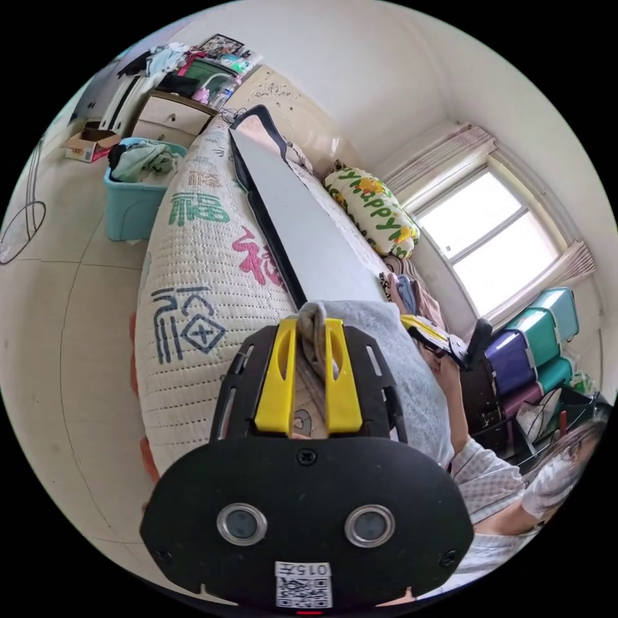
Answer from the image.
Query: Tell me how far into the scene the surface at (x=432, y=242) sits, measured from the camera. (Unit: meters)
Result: 1.635 meters
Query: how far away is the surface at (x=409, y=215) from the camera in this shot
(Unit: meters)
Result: 1.743 meters
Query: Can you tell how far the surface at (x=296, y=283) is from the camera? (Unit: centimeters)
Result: 25.7 centimeters
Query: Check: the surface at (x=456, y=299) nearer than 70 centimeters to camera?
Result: no
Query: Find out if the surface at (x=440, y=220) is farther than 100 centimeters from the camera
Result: yes
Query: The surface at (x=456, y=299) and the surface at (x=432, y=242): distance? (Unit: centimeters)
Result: 67.0 centimeters
